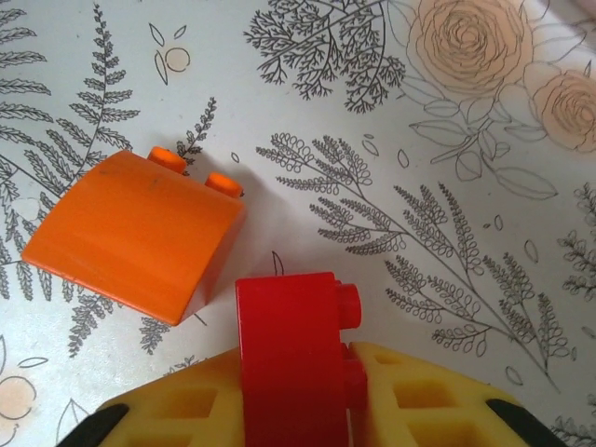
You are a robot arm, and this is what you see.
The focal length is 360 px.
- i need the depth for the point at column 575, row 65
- 11.7 centimeters
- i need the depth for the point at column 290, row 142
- 10.5 centimeters
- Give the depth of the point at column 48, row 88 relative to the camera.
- 10.1 centimeters
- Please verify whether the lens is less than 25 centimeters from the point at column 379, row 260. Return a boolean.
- True
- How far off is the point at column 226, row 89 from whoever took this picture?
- 10.5 centimeters
